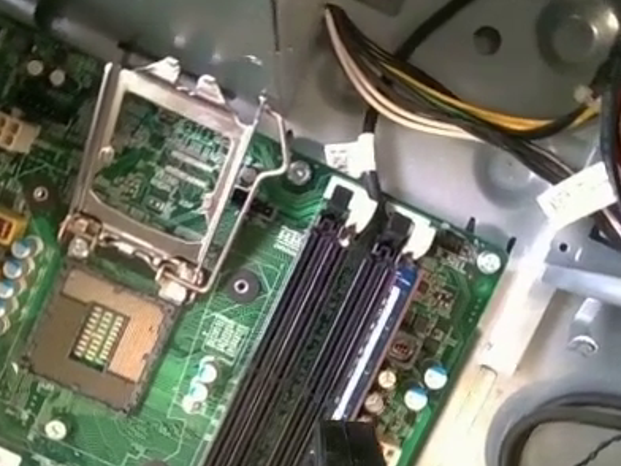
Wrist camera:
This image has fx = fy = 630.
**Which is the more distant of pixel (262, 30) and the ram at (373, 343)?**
ram at (373, 343)

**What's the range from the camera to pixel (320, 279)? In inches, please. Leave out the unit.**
8.3

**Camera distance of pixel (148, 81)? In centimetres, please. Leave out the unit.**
18.6

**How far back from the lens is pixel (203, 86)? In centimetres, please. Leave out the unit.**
18.3

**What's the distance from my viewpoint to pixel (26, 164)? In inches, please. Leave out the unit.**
8.3

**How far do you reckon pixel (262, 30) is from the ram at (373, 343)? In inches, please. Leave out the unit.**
4.7

